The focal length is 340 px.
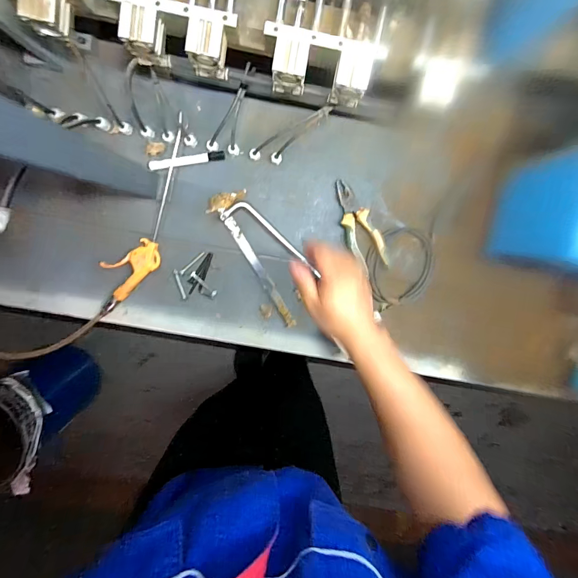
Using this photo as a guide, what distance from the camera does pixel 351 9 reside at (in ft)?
1.512

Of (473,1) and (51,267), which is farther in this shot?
(51,267)

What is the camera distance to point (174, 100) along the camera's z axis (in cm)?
61.2

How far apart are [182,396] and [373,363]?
115.7cm

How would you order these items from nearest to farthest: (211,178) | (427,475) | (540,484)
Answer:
(427,475), (211,178), (540,484)

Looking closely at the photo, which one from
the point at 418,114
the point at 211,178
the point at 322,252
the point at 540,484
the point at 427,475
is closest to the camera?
the point at 427,475

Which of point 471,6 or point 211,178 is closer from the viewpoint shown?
point 471,6

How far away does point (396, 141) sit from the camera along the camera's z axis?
595mm

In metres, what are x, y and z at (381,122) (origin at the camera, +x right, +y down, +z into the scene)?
(0.158, -0.286, 0.580)

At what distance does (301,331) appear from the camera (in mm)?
684

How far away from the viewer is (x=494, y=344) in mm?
828

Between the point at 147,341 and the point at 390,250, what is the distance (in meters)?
1.025

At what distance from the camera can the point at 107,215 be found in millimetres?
655

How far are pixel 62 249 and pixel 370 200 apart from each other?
0.610 metres

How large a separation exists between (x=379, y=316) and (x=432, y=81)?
0.416m

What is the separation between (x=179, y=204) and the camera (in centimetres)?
63.7

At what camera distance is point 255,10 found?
0.477 m

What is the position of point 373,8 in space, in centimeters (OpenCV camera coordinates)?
(11.5, -38.0, 45.7)

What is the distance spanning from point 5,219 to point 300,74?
1.389 ft

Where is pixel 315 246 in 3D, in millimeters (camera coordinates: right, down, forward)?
(35, -56, 446)

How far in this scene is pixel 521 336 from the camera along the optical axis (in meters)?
0.766

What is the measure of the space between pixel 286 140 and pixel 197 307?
36.6 cm
